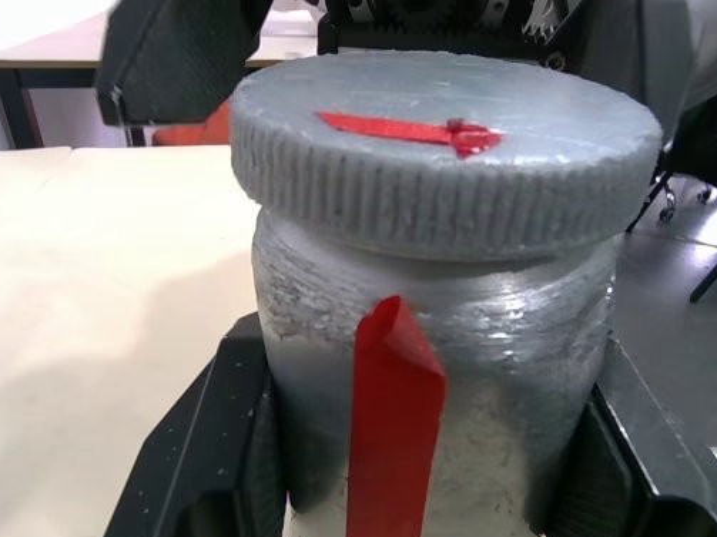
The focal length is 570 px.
Let me know whether the surface at (322, 479) is farther from the camera than 5 in. Return JSON. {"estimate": false}
Let me know whether the surface at (408, 524) is farther from the camera than 1 in. Return JSON. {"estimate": true}
Let me know whether the surface at (426, 321) is farther from the camera than 5 in. Return JSON. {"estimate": false}
Let me know whether the surface at (53, 339) is farther from the camera than 6.4 in. Return JSON. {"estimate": true}
Let me know whether the surface at (244, 376) is farther from the camera than 4 in. Return JSON. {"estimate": false}
Let me know whether the surface at (481, 472) is farther from the camera than 3.9 in. Return JSON. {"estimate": false}
